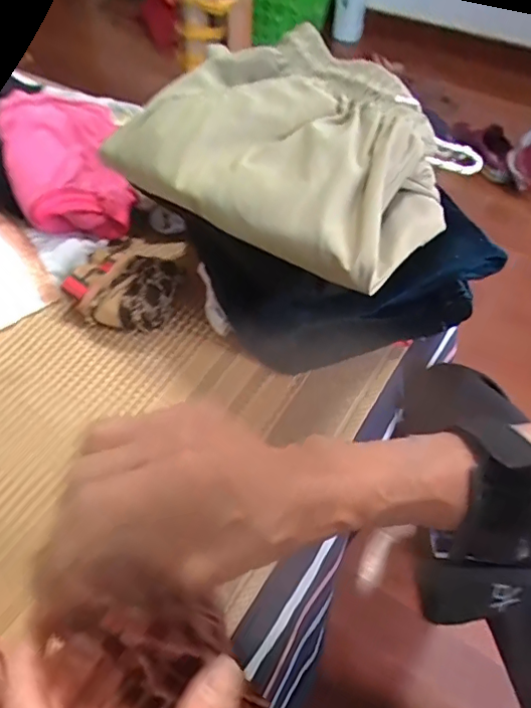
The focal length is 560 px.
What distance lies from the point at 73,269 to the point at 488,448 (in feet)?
1.350

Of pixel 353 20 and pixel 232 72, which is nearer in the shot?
pixel 232 72

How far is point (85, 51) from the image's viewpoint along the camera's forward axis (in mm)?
1773

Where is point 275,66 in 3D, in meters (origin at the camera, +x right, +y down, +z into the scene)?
(0.008, -0.227, 0.443)

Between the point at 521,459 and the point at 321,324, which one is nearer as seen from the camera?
the point at 521,459

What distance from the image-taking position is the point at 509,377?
4.016 feet

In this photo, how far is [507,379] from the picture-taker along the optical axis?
1.228m

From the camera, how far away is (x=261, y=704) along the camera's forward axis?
0.983 ft

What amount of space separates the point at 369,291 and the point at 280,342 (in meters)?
0.131

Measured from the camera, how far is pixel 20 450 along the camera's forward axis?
17.48 inches

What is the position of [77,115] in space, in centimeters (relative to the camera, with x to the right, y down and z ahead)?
(-18.5, -23.5, 55.2)

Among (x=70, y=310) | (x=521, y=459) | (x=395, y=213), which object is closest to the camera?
(x=521, y=459)

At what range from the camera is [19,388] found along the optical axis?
477 millimetres

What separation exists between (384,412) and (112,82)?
5.665ft

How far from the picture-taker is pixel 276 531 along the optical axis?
9.29 inches

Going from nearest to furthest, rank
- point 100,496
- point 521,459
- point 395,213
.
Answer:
point 100,496 < point 521,459 < point 395,213

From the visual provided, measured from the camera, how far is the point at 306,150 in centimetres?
38.6

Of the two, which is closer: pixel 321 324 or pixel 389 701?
pixel 321 324

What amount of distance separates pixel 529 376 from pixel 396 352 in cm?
86.6

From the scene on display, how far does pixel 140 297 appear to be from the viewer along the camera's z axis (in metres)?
0.484

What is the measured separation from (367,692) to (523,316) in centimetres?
86.1

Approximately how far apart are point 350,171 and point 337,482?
21.4cm

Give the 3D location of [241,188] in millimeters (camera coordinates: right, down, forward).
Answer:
(-16, -115, 390)
